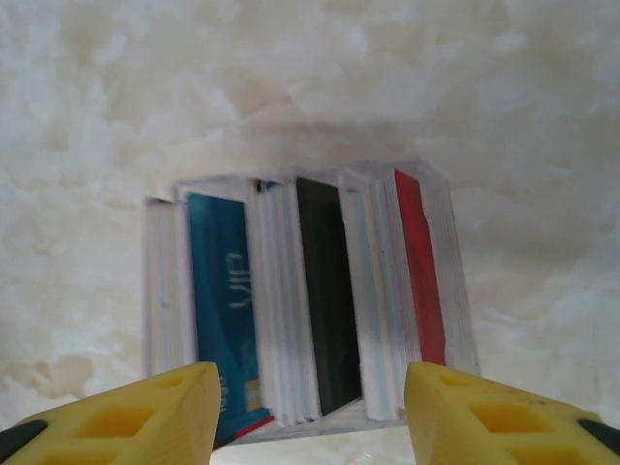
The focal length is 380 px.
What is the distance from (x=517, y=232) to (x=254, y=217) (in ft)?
0.429

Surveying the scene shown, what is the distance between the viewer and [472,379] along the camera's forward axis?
0.079 metres

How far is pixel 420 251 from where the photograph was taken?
0.151 metres

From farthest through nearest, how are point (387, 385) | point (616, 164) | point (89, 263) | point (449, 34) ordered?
point (89, 263)
point (449, 34)
point (616, 164)
point (387, 385)

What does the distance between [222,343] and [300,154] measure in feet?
0.381

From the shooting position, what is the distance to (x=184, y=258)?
133 millimetres

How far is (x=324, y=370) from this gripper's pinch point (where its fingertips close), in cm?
4.7

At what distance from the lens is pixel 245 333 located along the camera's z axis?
5.62 inches

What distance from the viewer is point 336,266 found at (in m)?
0.153

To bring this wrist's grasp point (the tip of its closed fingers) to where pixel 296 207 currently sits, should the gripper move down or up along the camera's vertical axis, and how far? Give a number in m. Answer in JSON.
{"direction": "up", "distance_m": 0.046}

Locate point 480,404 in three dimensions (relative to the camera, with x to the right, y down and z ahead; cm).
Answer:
(3.1, 3.1, 7.0)

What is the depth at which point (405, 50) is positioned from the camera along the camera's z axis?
0.209 meters

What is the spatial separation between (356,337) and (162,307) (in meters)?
0.075

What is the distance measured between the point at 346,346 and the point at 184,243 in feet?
0.238

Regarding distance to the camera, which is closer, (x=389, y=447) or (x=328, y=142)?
(x=389, y=447)

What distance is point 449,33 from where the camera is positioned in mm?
206

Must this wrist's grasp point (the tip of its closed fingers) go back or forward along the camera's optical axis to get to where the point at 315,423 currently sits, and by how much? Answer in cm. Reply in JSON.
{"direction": "forward", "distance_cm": 3.8}

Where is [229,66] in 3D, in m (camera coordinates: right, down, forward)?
(-0.048, -0.102, 0.227)

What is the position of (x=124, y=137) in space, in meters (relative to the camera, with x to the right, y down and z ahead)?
(-0.115, -0.062, 0.234)

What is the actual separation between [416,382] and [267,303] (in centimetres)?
7.1

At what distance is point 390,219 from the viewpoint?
0.474ft

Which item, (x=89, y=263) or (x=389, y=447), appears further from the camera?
(x=89, y=263)

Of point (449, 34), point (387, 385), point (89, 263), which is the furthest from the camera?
point (89, 263)

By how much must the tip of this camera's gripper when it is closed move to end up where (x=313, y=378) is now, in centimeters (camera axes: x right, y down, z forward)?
(0.1, 1.5, 4.1)

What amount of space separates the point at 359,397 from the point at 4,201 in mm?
253

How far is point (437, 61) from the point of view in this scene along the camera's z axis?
0.205m

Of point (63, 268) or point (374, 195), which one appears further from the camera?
point (63, 268)
